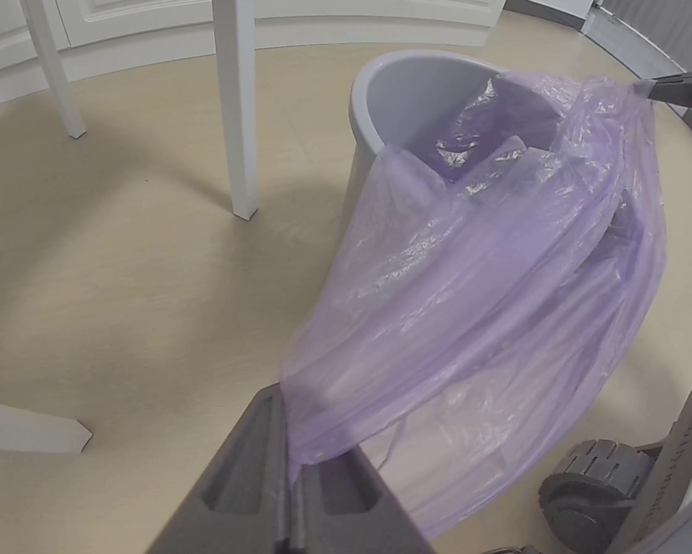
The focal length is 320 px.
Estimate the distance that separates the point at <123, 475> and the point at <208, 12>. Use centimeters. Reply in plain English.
A straight line from the point at <123, 475> to the point at <208, 12> would be 79.9 cm long.

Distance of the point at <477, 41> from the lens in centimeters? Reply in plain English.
In camera coordinates, the point at <477, 41> has a depth of 85.4 cm.

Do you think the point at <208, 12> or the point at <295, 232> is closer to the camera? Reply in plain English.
Between the point at <208, 12> and the point at <295, 232>, the lens is nearest to the point at <295, 232>.

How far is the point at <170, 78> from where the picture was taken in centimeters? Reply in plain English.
Measured from the camera, the point at <170, 78> is 52.0 cm away.

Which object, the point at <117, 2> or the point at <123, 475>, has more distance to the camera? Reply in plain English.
In this photo, of the point at <117, 2> and the point at <123, 475>, the more distant one is the point at <117, 2>.

